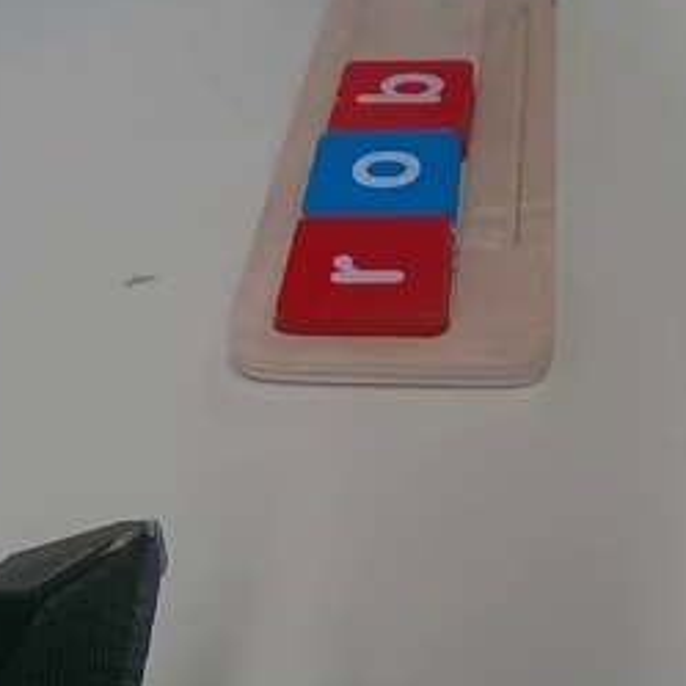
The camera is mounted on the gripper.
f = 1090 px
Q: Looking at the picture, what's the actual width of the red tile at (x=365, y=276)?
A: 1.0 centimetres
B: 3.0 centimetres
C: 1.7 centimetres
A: B
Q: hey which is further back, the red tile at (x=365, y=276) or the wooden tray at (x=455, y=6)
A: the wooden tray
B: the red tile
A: A
